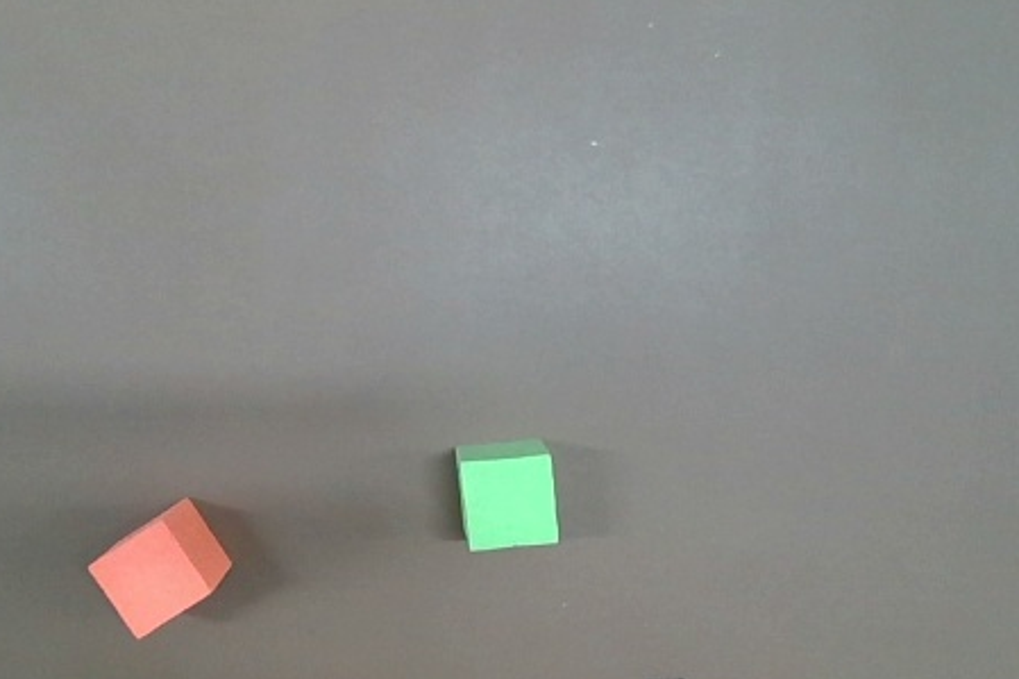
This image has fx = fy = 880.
Prompt: Would the loose orange-red cube @ (159, 566) make it through a 0.2 meters-wide passage?
Response: yes

Prompt: In three-dimensional space, how far apart are the green cube @ (507, 498) and the loose orange-red cube @ (159, 566) in meters?
Response: It's about 0.233 meters.

Prompt: Can you estimate how wide the green cube @ (507, 498) actually is in meters?
Response: Somewhere near 0.063 meters.

